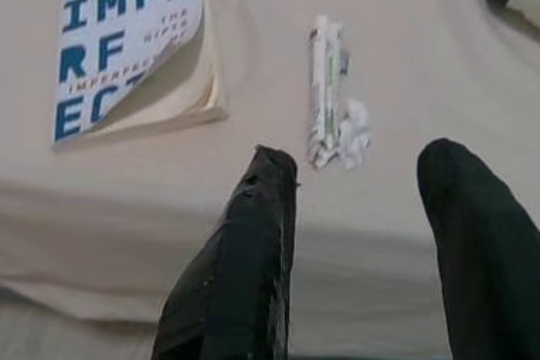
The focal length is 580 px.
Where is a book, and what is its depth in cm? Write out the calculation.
Pixel: (139, 61)
Edges: (58, 50), (211, 25)
Span in the image = sqrt((211 - 58)^2 + (50 - 25)^2) = 155 px
True span: about 14.3 cm
Distance from the camera = focal length * true span / span in the image = 580 * 14.3 / 155 = 53.5 cm
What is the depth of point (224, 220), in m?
0.082
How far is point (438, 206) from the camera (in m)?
0.093
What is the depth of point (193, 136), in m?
0.471
